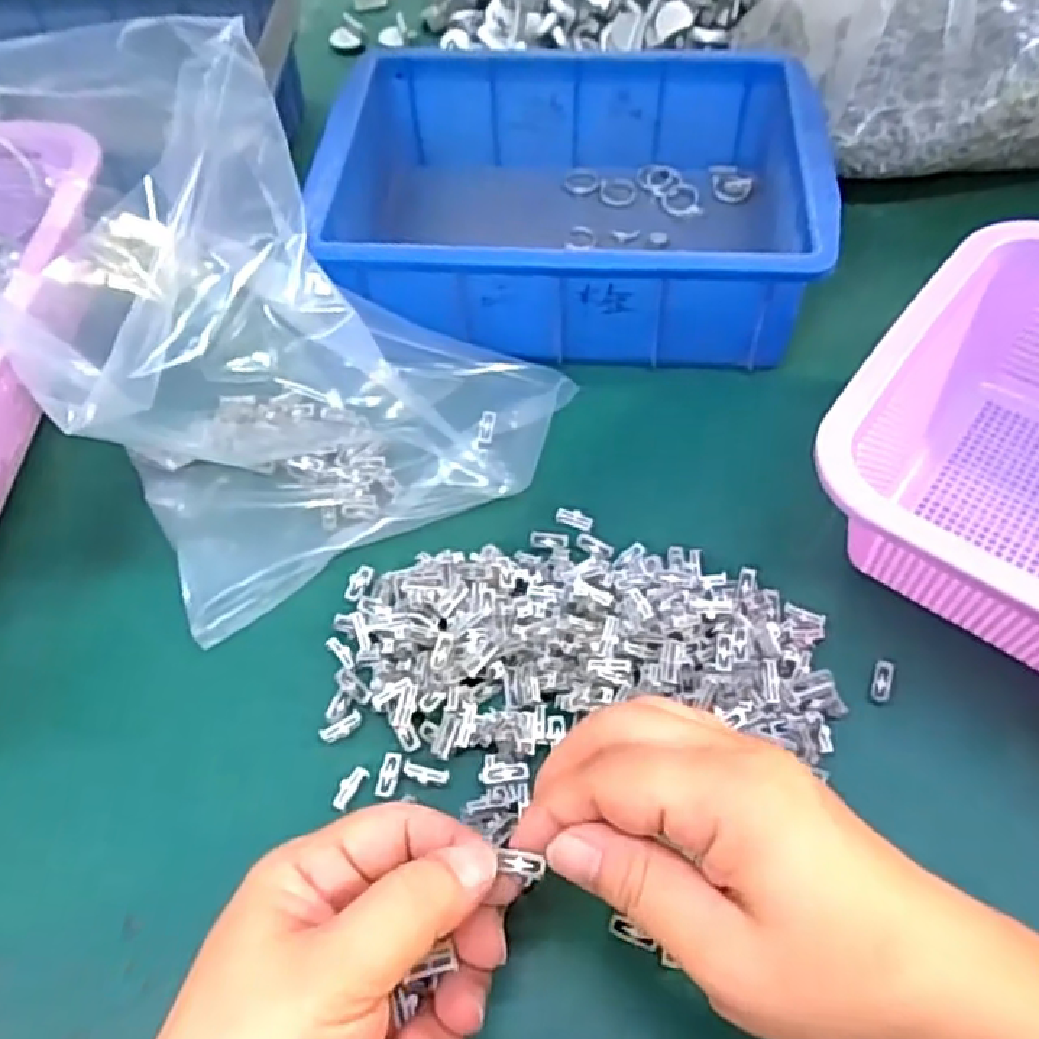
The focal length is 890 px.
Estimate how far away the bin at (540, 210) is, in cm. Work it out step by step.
Edge pixels: (303, 199), (840, 206)
Physical span ≈ 28.0 cm
Span in pixels = √((840 - 303)² + (206 - 199)²) = 537 px
Depth = focal length · physical span / span in pixels = 890 · 28.0 / 537 = 46.4 cm
